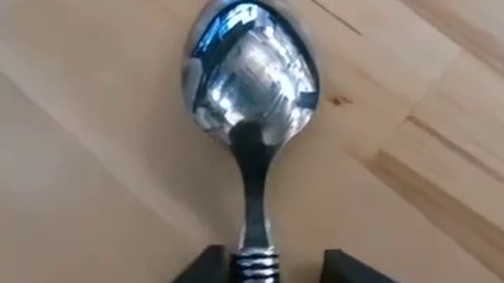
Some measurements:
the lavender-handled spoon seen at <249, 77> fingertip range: 47 mm
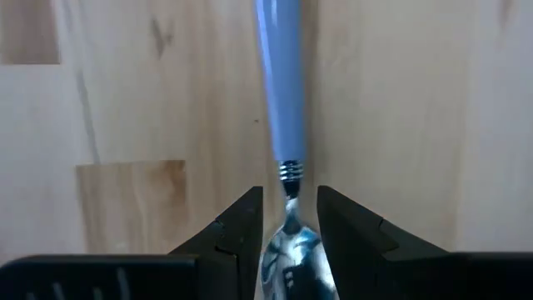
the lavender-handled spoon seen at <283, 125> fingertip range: 30 mm
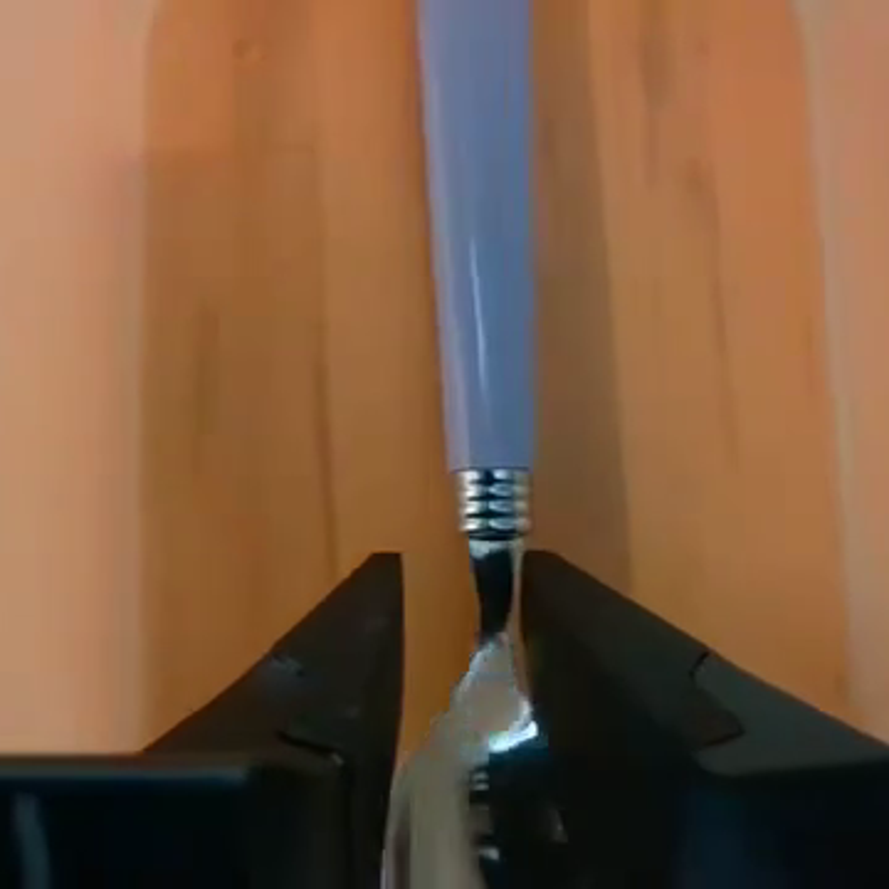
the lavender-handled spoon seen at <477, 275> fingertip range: 42 mm
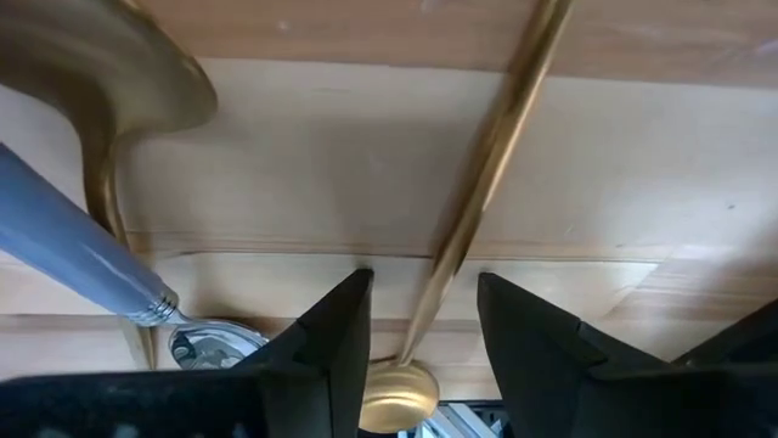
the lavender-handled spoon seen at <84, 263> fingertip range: 79 mm
